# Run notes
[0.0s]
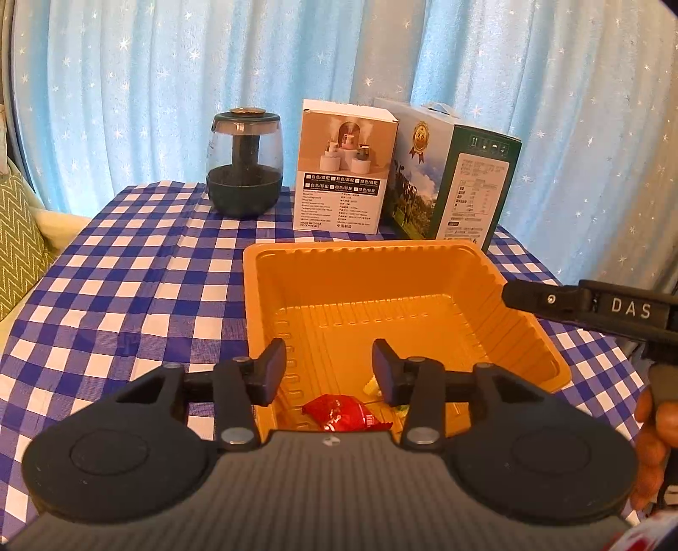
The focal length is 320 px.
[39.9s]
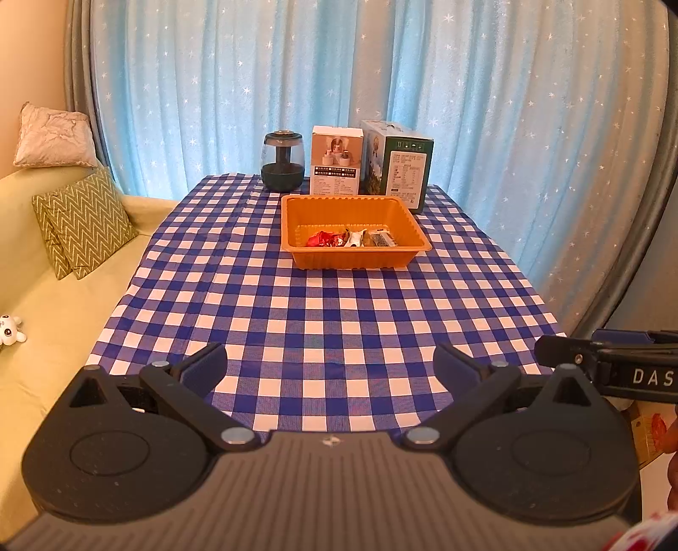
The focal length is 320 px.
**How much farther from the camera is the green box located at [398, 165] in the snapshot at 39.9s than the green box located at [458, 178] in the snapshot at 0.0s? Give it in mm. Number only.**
360

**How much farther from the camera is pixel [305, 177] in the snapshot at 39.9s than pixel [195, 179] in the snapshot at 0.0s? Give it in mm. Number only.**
202

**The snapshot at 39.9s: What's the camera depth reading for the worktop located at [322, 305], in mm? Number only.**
518

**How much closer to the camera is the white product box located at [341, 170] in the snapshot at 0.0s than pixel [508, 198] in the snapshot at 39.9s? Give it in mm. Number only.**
592

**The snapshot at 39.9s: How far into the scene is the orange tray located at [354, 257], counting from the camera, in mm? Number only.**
579

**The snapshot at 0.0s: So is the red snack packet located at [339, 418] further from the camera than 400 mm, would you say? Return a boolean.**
False

